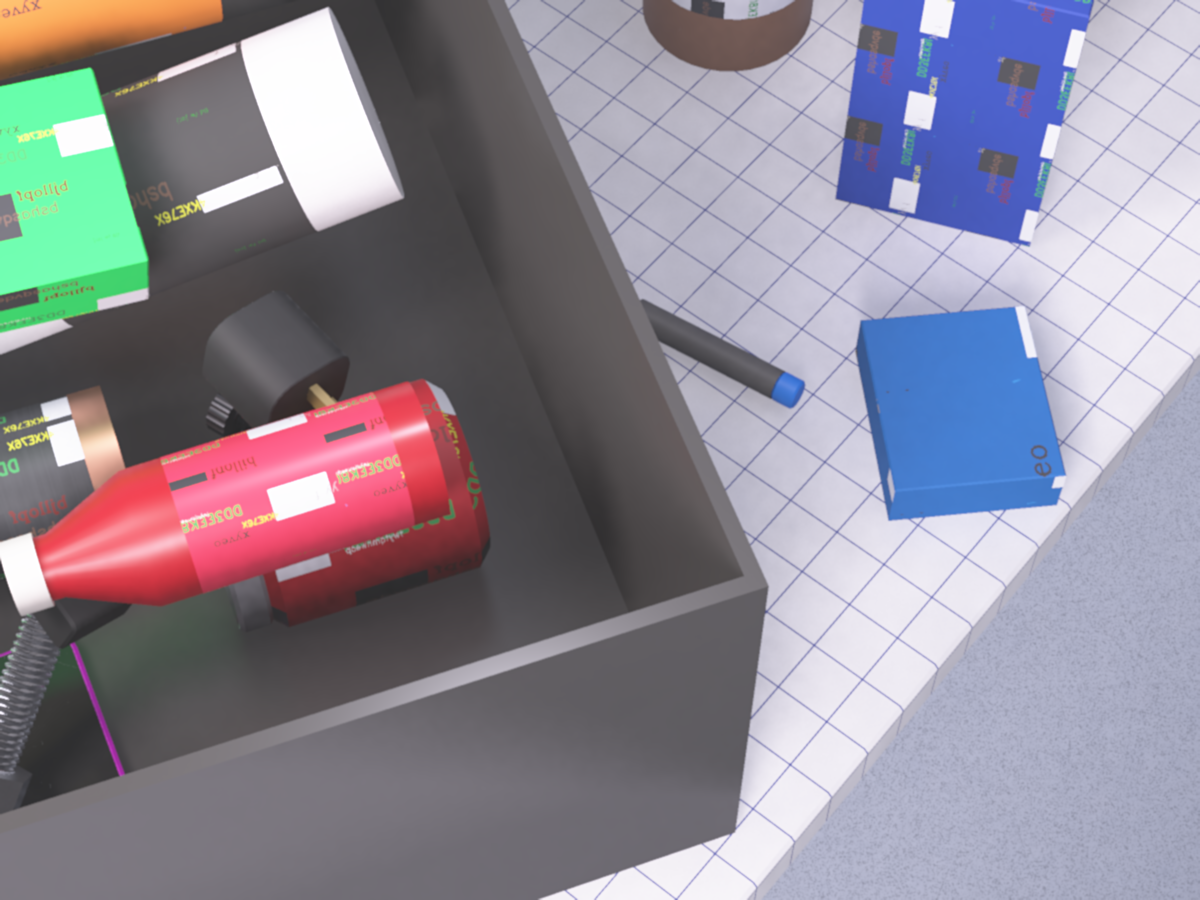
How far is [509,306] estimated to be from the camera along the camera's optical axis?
1.169m

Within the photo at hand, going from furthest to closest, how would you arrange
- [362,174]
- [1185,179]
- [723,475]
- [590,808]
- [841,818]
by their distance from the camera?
[841,818] → [1185,179] → [723,475] → [362,174] → [590,808]

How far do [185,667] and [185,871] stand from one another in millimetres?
208

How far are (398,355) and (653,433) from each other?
10.29 inches

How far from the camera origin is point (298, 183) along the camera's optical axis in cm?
105.3

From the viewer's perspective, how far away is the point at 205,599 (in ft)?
3.634

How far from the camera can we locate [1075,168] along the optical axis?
1.240 metres

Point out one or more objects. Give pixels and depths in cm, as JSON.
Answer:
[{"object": "marker", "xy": [724, 357], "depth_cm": 116.3}, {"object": "plug", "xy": [274, 362], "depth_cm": 102.3}]

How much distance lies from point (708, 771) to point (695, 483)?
145 mm

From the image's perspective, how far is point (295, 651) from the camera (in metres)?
1.095

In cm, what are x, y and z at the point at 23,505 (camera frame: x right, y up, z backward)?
(-24.5, -2.4, -106.2)

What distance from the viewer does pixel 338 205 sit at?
1.068 m

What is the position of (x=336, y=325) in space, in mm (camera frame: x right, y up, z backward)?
(-125, 59, -1184)

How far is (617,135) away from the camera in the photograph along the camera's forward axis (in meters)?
1.248

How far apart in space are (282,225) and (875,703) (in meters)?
0.329

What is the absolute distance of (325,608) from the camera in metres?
1.063

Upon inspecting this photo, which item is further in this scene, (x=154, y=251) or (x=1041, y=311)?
(x=1041, y=311)

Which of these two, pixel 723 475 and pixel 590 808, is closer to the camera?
pixel 590 808
